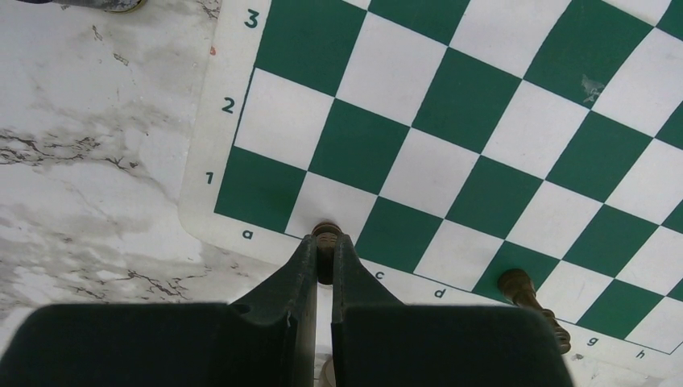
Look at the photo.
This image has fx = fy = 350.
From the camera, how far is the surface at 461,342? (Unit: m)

Seen from the camera, the surface at 461,342 lies at a depth of 0.032 metres.

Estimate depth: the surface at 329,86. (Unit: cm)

From the viewpoint of this photo, the surface at 329,86 is 15.3 centimetres away.

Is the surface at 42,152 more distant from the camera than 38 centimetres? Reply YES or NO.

NO

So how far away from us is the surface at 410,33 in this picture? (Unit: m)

From where the picture was taken, the surface at 410,33 is about 0.144 metres away.

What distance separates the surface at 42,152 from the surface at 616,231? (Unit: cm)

distance from the surface at 42,152 to the surface at 616,231 is roughly 29.2 centimetres

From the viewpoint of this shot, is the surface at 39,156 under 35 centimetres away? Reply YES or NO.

YES

